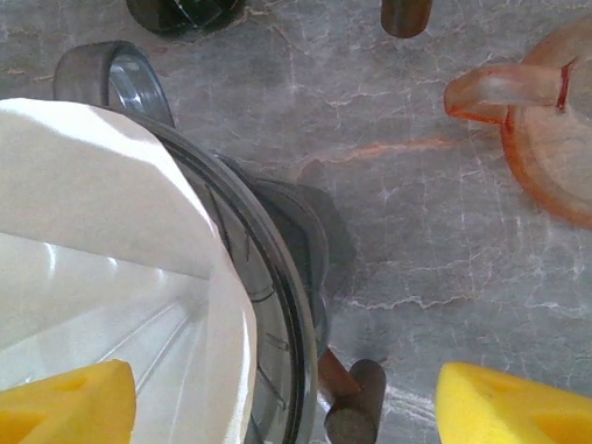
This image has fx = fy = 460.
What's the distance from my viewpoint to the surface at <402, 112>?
Approximately 24.4 centimetres.
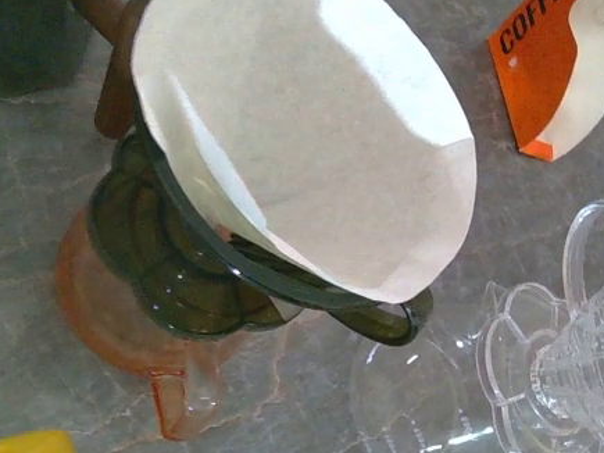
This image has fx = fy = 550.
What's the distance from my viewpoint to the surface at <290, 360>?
Approximately 31.4 centimetres.
